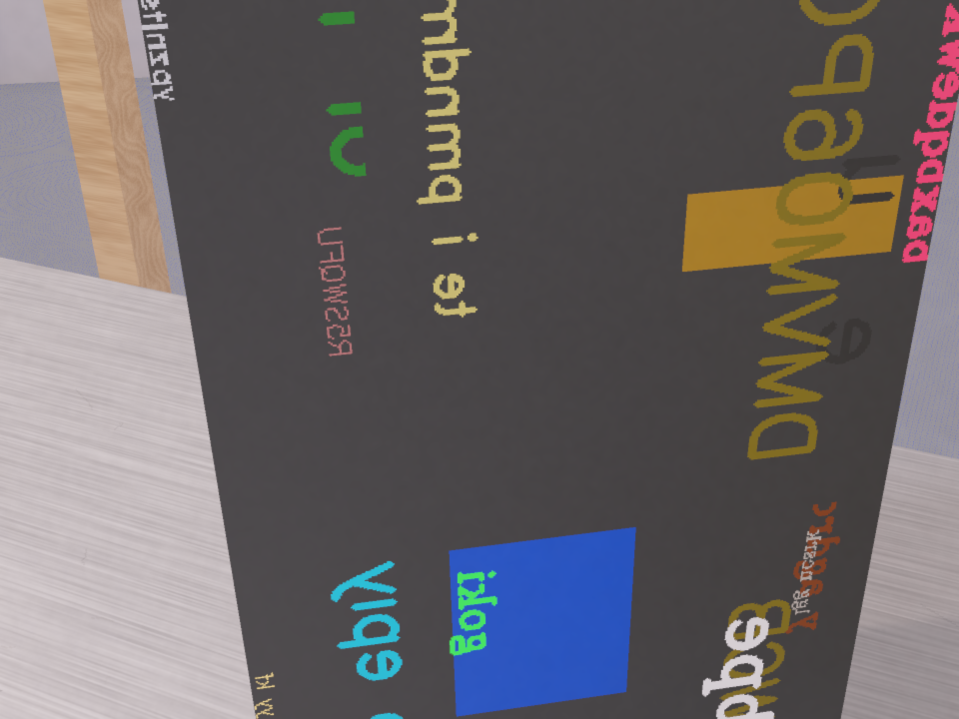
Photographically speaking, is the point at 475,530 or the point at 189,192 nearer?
the point at 189,192

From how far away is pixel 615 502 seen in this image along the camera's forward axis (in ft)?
0.54

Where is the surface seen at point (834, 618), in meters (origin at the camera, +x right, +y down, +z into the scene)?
(0.054, 0.039, 0.183)

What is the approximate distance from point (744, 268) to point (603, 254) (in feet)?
0.06

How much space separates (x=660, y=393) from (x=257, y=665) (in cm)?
6.8

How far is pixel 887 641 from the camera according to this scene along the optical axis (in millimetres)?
276

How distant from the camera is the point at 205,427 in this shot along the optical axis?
1.172ft

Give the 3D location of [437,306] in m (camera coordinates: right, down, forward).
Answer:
(-0.005, -0.006, 0.144)

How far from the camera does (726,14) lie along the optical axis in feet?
0.43

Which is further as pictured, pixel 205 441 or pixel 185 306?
pixel 185 306

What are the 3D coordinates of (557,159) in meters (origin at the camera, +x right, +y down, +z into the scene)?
(0.009, -0.023, 0.137)

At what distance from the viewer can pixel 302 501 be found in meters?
0.15

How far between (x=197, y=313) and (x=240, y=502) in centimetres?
2.8

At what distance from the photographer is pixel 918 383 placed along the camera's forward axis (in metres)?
1.99

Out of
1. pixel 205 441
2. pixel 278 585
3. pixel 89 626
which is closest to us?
pixel 278 585

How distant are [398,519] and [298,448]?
0.69 inches

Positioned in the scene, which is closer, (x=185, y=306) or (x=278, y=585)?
(x=278, y=585)

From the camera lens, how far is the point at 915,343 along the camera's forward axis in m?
2.10

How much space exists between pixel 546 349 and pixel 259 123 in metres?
0.04

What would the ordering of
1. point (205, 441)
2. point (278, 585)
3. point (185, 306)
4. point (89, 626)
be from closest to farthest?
1. point (278, 585)
2. point (89, 626)
3. point (205, 441)
4. point (185, 306)

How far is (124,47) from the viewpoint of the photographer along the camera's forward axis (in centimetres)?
144.8

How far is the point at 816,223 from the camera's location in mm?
147

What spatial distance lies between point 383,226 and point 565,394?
0.110 feet
